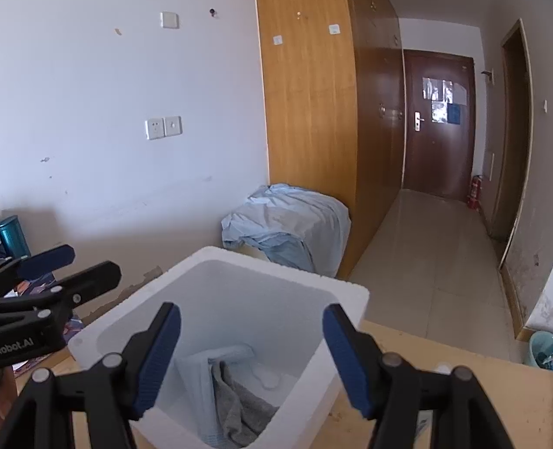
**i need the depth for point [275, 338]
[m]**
0.253

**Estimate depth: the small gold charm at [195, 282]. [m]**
Can't see any small gold charm

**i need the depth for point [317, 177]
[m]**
1.567

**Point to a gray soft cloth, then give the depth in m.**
[242, 407], 0.199 m

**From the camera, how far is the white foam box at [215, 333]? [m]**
0.267

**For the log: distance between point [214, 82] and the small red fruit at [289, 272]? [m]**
Not in view

